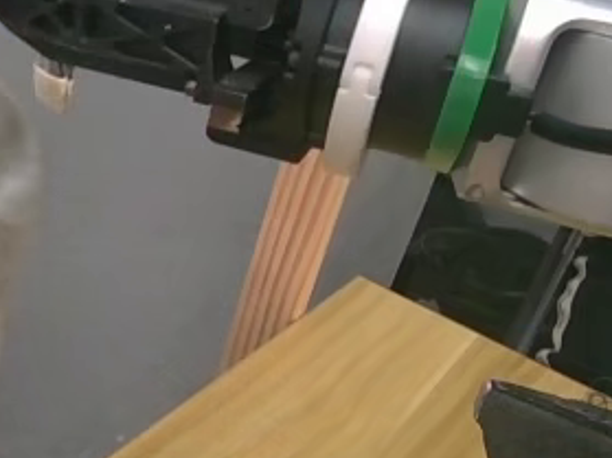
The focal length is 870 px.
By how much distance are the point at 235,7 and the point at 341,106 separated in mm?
37

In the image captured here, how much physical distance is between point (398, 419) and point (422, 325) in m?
0.122

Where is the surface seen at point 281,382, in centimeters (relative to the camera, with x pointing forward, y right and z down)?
(52.5, -1.5, 9.4)

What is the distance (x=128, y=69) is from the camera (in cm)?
23.5

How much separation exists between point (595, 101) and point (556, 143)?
0.013 meters

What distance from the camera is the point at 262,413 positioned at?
493 millimetres

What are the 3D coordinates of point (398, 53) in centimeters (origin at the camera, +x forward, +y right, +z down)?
(22.9, 2.2, -4.3)

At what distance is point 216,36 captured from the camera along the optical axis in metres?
0.224

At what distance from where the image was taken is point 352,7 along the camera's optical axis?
9.08 inches

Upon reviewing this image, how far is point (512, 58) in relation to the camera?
9.11 inches

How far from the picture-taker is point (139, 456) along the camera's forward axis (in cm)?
43.7

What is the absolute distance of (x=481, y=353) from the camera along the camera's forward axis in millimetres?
591

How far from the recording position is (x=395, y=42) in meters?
0.228

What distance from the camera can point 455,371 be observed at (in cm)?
56.7

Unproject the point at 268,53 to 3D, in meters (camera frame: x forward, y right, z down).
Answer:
(0.231, -0.010, -0.044)

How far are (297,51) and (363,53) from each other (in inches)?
0.65
